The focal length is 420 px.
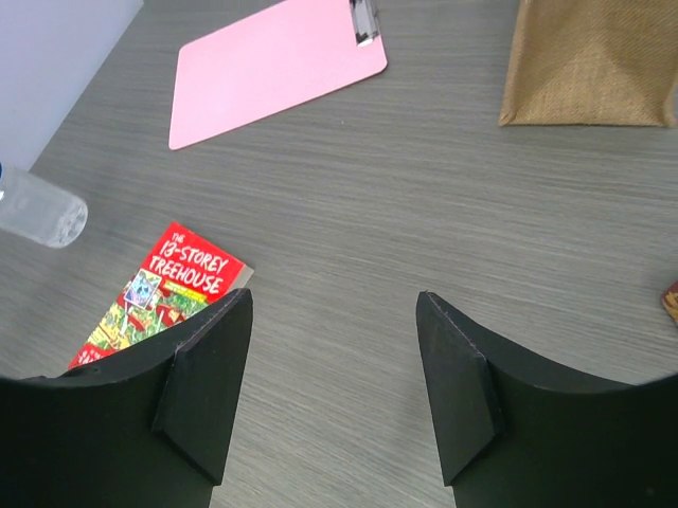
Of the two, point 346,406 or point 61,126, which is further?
point 61,126

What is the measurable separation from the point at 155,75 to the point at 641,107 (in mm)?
645

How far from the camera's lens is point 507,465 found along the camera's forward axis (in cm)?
7.2

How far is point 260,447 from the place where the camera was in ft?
1.17

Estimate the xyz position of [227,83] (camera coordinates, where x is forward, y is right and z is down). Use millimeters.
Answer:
(576, -158, -238)

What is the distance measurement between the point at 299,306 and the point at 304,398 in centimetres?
8.5

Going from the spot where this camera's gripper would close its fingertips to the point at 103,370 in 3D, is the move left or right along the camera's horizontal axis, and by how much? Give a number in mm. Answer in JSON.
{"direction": "left", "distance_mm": 41}

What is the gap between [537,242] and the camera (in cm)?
34.6

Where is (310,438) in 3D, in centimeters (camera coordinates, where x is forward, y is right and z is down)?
(34.5, -2.5, 15.5)

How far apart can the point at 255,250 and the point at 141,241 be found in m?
0.17

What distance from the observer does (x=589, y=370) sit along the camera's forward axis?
297mm

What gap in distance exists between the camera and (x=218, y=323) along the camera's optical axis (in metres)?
0.11

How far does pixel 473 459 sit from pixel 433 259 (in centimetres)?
29.2

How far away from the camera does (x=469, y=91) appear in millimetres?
431

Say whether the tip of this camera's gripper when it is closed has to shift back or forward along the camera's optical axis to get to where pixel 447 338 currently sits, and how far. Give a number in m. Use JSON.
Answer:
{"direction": "back", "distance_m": 0.042}

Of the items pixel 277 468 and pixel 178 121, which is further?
pixel 178 121

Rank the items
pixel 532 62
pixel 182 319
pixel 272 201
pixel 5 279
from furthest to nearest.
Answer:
pixel 5 279, pixel 272 201, pixel 182 319, pixel 532 62

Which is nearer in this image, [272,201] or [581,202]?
[581,202]

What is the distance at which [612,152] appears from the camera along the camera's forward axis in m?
0.35

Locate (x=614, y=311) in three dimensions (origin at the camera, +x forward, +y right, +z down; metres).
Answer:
(0.307, 0.205, 0.043)

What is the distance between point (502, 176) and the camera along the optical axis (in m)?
0.38

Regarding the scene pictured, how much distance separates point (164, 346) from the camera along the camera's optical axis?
92mm

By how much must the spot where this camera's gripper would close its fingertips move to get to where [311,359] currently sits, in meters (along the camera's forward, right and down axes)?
(0.223, -0.023, 0.077)

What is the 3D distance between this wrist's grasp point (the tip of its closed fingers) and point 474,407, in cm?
7.2

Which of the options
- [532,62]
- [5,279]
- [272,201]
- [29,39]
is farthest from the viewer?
[29,39]

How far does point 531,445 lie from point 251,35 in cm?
66.2

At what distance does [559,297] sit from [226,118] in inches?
17.60
